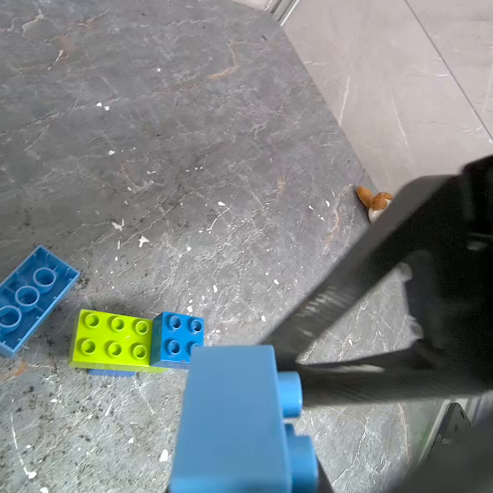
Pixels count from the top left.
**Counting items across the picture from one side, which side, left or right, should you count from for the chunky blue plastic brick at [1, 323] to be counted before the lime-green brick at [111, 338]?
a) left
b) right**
a) left

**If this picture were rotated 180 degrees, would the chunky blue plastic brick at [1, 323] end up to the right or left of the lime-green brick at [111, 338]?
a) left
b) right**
b) right

